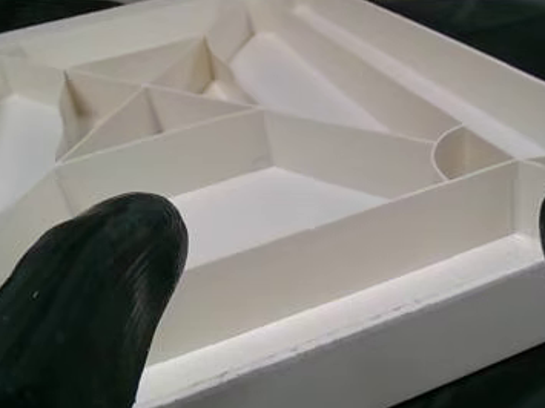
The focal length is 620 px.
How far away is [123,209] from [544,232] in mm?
66

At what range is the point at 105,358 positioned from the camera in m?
0.074

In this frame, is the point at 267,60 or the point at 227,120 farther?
the point at 267,60

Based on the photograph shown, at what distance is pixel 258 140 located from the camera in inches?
11.66

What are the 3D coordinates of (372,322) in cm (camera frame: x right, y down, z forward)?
(2.7, 3.1, 16.7)

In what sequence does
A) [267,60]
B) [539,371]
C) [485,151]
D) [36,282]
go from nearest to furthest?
1. [36,282]
2. [539,371]
3. [485,151]
4. [267,60]

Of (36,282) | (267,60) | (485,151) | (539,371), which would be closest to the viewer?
(36,282)

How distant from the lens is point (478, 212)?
0.201 m

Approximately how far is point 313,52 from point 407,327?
0.297 m

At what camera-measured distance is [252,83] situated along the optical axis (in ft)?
1.357

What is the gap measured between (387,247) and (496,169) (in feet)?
0.143

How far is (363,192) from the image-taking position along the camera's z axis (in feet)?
0.877

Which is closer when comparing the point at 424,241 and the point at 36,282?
the point at 36,282

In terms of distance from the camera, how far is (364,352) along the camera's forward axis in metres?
0.168

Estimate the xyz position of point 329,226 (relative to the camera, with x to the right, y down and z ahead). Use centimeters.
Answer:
(1.7, 0.7, 19.1)

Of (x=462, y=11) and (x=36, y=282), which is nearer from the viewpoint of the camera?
(x=36, y=282)

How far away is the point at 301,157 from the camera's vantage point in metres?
0.289

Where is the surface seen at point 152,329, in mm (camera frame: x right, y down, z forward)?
(-17, 17, 90)

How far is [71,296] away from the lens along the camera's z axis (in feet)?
0.228

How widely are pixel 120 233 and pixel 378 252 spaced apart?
0.128 m

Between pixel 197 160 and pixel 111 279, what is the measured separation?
21.8 centimetres

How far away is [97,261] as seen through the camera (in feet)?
0.246

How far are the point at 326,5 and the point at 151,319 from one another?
1.321 ft
